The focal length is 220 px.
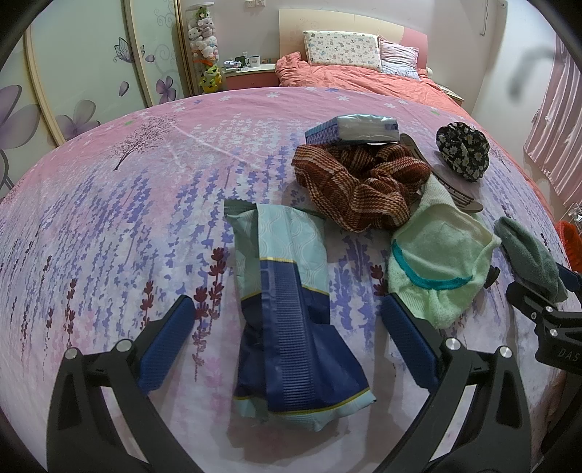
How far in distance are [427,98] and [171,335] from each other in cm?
178.3

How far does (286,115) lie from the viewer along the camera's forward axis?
239 millimetres

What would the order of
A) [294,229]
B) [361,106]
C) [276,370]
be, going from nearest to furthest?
[276,370] < [294,229] < [361,106]

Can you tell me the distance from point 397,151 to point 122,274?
0.208 m

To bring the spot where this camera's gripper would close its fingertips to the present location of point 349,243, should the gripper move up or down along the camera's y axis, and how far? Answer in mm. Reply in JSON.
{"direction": "up", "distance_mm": 31}

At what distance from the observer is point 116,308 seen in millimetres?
106

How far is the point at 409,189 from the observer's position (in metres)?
0.125

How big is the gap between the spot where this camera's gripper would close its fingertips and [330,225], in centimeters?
5.1

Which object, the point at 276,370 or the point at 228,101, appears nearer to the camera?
the point at 276,370

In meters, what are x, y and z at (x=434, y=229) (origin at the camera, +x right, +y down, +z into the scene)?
(0.087, -0.005, 0.114)

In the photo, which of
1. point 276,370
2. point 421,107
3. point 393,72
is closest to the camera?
point 276,370

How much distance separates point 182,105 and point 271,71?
1533 mm

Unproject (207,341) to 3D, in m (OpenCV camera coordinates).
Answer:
(-0.042, 0.053, 0.100)

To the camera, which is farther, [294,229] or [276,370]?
[294,229]

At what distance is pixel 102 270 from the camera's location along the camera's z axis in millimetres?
120

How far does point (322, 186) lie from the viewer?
123 mm

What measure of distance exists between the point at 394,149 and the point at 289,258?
0.363ft

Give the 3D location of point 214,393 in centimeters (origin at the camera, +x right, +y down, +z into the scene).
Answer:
(-3.7, 7.6, 8.5)

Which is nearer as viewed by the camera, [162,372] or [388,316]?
[162,372]

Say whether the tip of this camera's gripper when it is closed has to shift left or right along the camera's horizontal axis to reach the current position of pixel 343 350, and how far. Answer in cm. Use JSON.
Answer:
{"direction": "right", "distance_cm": 2.2}

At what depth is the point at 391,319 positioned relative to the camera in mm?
93

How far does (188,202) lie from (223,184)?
1.21 inches

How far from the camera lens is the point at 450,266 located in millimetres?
103

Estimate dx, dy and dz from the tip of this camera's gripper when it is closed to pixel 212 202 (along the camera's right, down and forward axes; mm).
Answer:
(-56, -60, 25)

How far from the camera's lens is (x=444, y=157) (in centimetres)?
18.6

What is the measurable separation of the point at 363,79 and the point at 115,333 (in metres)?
1.711

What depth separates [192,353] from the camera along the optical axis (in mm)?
96
